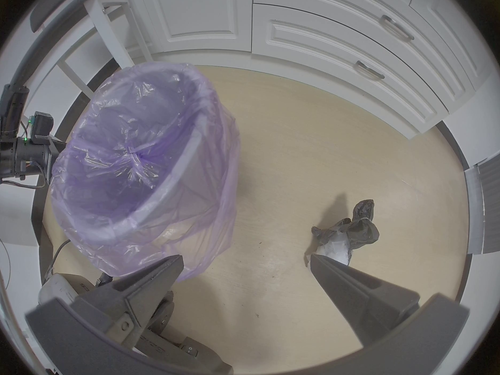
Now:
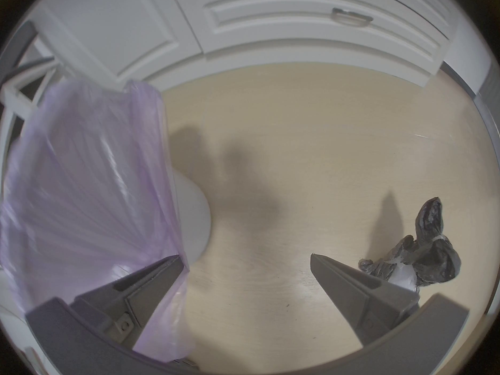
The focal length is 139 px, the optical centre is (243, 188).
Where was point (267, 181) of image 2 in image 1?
[268, 159]
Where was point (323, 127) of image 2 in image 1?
[313, 139]
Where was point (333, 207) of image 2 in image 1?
[304, 187]
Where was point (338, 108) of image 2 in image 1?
[328, 130]
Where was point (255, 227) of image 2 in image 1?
[252, 184]
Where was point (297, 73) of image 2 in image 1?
[311, 96]
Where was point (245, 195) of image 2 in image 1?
[251, 163]
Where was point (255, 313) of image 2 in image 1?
[236, 244]
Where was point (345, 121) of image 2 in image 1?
[330, 140]
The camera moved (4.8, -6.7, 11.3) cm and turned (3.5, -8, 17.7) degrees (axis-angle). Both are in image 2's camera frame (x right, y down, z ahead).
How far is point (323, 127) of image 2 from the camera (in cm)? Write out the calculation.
Match in image 1: (313, 139)
Lens distortion: too large to triangulate
Depth by eye ~ 23.9 cm
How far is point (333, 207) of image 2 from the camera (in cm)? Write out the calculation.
Match in image 1: (304, 187)
Lens distortion: too large to triangulate
Depth by eye ~ 20.0 cm
